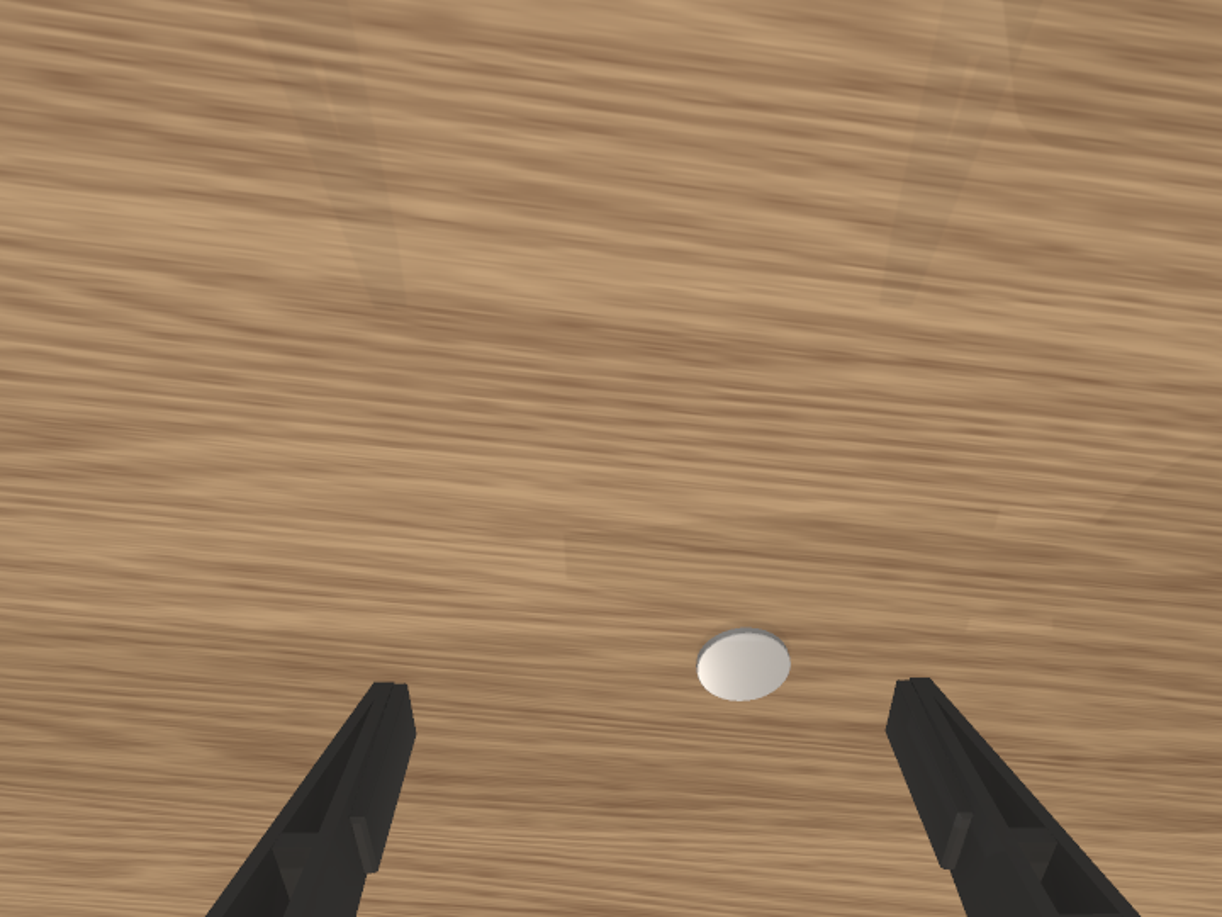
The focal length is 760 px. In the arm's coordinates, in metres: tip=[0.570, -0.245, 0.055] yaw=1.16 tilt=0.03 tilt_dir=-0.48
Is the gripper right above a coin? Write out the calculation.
Coin: at (742, 664)
Where the gripper would land: (641, 542)
Offset right in the picture ≈ 0.023 m
Offset up in the picture ≈ -0.032 m
Picture right, in the arm's axes = (cos(yaw), sin(yaw)) = (cos(1.16), sin(1.16)) = (0.399, 0.917)
Picture up, in the arm's axes = (-sin(yaw), cos(yaw)) = (-0.917, 0.399)
Move = offset right * picture right + offset up * picture up = 0.023 * (0.399, 0.917) + (-0.032) * (-0.917, 0.399) = (0.039, 0.008) m
New position = tip + move = (0.570, -0.245) + (0.039, 0.008) = (0.609, -0.237) m
Length of the move = sqrt(0.039^2 + 0.008^2) = 0.040 m
Lined up (within 0.02 m)? 0.040 >= 0.02, so no
